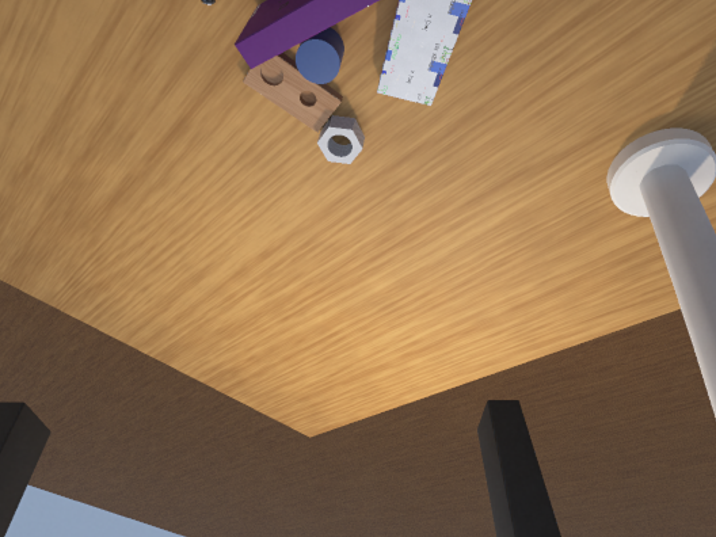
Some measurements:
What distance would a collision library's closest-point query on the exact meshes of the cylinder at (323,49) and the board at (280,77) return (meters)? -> 0.007m.
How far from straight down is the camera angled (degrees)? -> 47°.
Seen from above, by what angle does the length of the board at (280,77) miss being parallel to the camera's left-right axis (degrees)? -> 35°.
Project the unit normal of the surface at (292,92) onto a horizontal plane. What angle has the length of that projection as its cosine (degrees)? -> 88°.
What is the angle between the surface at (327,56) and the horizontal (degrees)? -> 1°.
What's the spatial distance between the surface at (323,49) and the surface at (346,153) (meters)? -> 0.107m.
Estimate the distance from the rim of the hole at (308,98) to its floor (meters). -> 0.008m.
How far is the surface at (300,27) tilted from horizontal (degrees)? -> 0°.
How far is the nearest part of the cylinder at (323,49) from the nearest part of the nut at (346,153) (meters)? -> 0.045m.
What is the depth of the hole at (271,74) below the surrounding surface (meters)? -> 0.005m.
